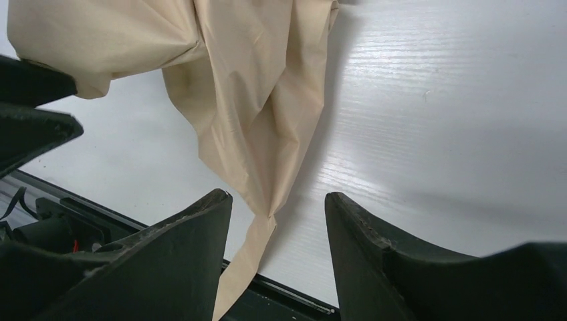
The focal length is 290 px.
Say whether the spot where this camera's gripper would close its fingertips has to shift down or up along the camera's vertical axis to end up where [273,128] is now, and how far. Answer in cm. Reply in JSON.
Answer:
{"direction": "up", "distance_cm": 4.1}

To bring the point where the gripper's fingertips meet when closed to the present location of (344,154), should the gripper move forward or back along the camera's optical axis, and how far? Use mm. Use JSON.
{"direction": "forward", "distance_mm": 76}

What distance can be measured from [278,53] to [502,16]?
0.132 meters

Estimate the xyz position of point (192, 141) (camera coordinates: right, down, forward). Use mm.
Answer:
(-94, -19, 303)

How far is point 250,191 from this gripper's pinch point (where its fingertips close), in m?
0.064

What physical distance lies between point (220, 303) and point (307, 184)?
0.593 feet

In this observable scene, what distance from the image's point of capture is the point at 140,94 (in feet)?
1.089

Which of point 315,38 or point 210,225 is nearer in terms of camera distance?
point 210,225

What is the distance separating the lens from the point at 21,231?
40.2cm

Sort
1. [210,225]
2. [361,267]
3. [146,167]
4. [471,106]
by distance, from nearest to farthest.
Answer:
[361,267] → [210,225] → [471,106] → [146,167]

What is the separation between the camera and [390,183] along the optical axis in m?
0.212

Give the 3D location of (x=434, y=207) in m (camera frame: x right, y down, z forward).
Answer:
(0.107, 0.034, 0.201)

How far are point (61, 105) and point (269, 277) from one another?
39.6 centimetres

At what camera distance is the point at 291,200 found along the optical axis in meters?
0.257

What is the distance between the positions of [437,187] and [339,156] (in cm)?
7.2

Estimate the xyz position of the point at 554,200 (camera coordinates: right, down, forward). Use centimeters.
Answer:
(16.1, 2.5, 16.8)

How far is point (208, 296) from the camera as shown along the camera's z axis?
0.364 feet

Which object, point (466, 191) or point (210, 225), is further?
point (466, 191)

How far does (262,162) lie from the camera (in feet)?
0.698

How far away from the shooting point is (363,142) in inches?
8.55

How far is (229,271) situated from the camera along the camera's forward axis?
306mm

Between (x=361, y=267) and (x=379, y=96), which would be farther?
(x=379, y=96)

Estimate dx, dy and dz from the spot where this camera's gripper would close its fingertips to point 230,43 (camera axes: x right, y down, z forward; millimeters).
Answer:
(-26, -82, 10)

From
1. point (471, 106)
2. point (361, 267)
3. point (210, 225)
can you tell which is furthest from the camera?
point (471, 106)

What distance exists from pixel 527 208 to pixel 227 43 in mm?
205

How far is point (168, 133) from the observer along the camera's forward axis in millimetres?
320

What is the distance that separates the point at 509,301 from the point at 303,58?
0.606 ft
